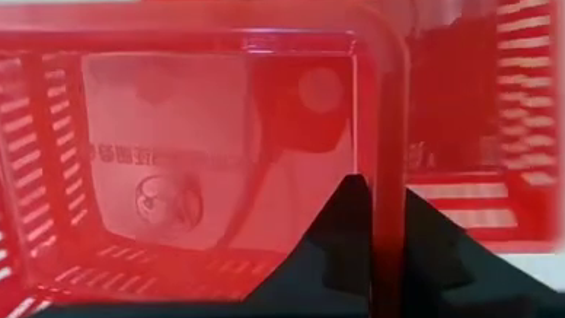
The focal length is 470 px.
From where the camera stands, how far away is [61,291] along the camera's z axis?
0.190 meters

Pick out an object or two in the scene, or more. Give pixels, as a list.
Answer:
- red basket (382, 139)

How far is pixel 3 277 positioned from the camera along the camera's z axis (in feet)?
0.615

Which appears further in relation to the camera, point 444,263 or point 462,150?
point 462,150

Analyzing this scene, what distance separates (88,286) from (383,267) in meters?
0.143

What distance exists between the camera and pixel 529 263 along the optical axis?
210 millimetres

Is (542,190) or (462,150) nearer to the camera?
(542,190)

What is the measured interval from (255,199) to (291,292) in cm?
11.1

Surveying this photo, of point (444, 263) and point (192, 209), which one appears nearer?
point (444, 263)

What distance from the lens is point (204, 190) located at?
0.176 metres

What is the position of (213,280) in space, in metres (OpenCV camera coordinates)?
(-0.024, 0.043, 0.174)

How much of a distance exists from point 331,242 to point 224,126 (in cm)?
10.2

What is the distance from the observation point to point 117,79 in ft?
0.574

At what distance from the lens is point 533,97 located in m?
0.177

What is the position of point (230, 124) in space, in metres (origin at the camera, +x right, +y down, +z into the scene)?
(-0.018, -0.012, 0.167)

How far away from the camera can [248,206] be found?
17.3 cm

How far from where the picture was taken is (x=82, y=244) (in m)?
0.196

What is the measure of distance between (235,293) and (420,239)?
0.107 metres
